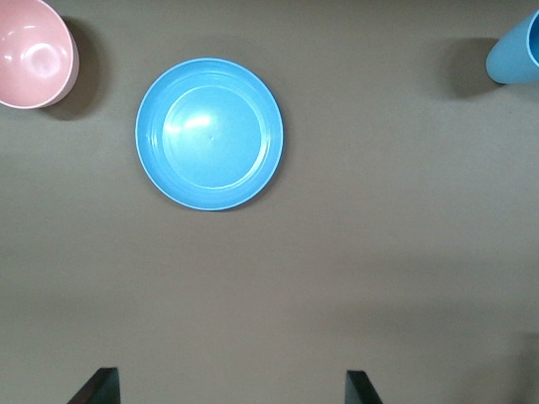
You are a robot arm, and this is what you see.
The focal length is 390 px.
<question>How far in front of the tool tip does the blue plate near x=209, y=124 sit along the approach axis, ignoring sideways offset? No need to be exact. Reply in plain English.</question>
<answer>In the gripper's forward direction, the gap from the tips to the blue plate near x=209, y=124 measures 0.39 m.</answer>
<question>What lateral and vertical jog brings the TCP onto the line toward the blue plate near x=209, y=124? No need to be exact. Reply in plain English.</question>
<answer>Depth aside, aligning with the blue plate near x=209, y=124 needs a move of 0.06 m to the left and 0.17 m up.</answer>
